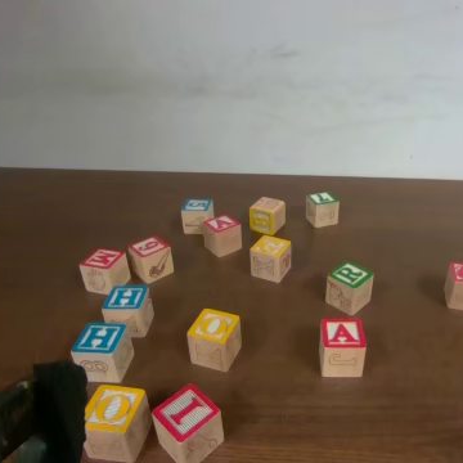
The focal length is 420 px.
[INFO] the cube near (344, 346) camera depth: 29 centimeters
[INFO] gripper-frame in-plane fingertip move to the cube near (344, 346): right 4 centimeters, then down 13 centimeters
